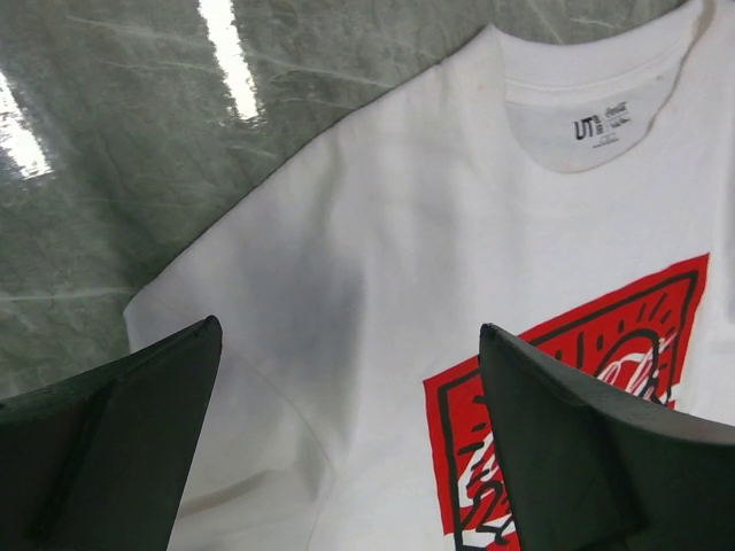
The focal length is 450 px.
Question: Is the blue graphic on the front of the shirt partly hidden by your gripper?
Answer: It's partly hidden, but the graphic is red, not blue.

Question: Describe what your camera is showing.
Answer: My gripper is open above a short-sleeved top with a bold printed design, spread out on a glossy, marbled surface.

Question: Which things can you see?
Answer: I can see a white T-shirt with a printed graphic, a shiny grey-green surface and my two dark gripper fingers.

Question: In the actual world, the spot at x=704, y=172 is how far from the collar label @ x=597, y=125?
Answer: It comes to 117 mm.

